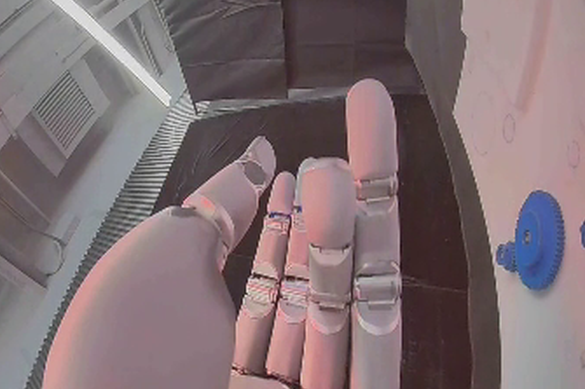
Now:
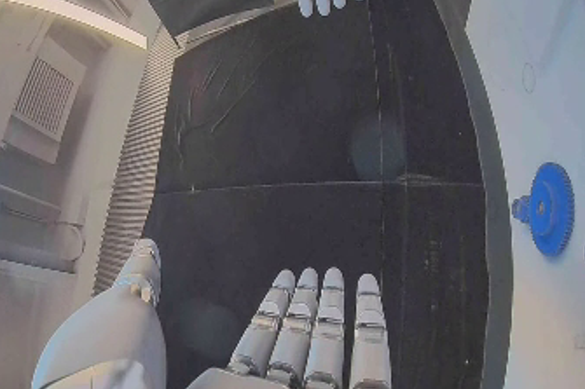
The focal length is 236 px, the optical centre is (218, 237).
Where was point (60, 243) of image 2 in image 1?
[40, 252]
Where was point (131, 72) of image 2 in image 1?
[148, 123]
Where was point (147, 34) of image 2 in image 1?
[172, 94]
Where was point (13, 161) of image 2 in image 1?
[18, 155]
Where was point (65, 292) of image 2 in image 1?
[31, 302]
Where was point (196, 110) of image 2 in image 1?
[198, 173]
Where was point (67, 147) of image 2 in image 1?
[72, 167]
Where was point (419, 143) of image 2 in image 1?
[406, 244]
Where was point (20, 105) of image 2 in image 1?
[41, 107]
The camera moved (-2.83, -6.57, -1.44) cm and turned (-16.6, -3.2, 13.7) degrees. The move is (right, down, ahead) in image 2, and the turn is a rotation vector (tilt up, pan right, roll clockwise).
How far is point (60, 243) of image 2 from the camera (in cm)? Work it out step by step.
Same point in image 1: (40, 252)
Lens distortion: too large to triangulate
Estimated depth ≈ 146.6 cm
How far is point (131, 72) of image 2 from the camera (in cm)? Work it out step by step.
Same point in image 1: (148, 123)
Lens distortion: too large to triangulate
Estimated depth ≈ 147.2 cm
